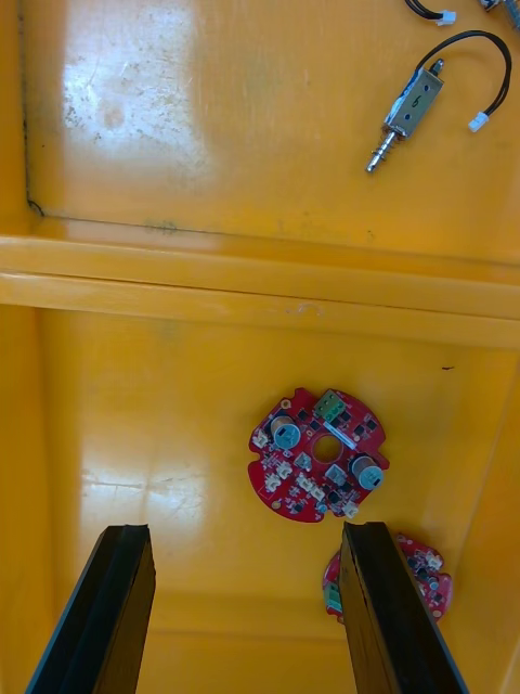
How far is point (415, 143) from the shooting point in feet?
0.756

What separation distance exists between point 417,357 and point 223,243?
13.9 cm

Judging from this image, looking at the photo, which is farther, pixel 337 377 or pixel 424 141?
pixel 337 377

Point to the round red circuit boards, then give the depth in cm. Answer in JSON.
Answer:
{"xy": [316, 466], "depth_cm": 27.7}

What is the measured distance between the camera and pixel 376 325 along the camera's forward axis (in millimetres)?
193

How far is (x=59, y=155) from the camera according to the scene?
230 mm

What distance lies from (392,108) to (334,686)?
0.405 meters

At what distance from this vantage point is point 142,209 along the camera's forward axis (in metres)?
0.239

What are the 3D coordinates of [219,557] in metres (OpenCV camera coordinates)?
(-0.022, 0.162, 0.310)

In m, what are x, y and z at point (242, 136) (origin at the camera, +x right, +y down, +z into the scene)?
(-0.004, -0.108, 0.228)

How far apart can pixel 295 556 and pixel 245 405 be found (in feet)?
0.421

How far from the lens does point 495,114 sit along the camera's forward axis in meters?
0.227

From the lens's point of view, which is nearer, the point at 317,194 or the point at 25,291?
the point at 25,291

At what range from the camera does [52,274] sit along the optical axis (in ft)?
0.606

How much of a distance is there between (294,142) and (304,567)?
290mm

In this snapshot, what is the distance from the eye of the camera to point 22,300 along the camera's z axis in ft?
0.617

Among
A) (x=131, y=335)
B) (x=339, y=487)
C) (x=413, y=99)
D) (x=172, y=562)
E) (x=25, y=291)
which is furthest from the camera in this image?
(x=172, y=562)

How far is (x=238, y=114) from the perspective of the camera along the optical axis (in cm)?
22.5
